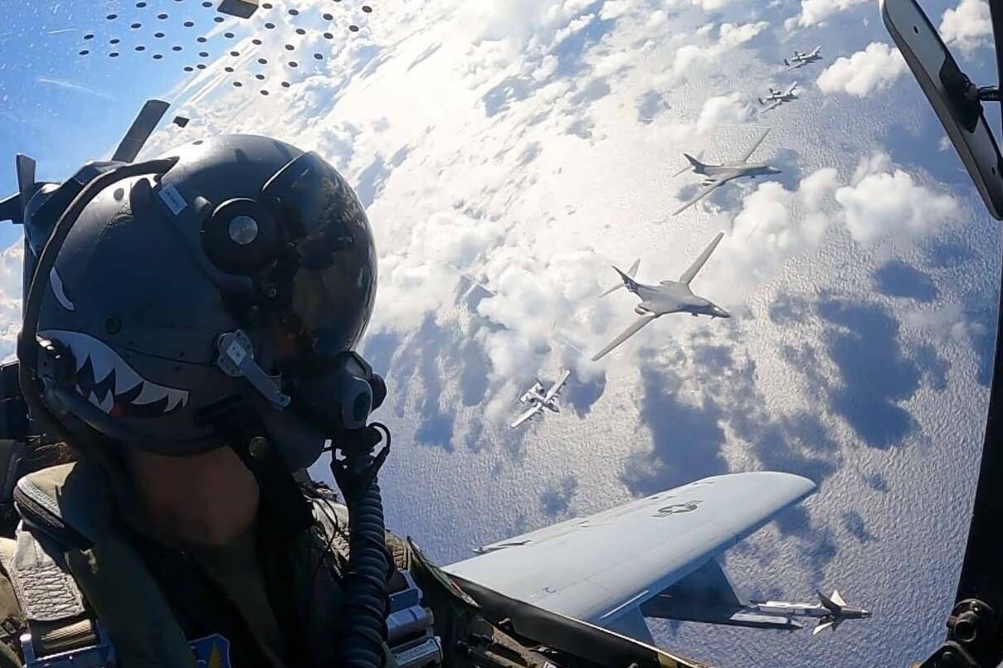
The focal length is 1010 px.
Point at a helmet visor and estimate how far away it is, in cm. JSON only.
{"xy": [318, 263], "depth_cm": 82.3}
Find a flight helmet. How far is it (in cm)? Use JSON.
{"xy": [211, 302], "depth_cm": 77.2}
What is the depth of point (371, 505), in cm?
90.0
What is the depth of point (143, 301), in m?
0.757
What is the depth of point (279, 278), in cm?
79.6
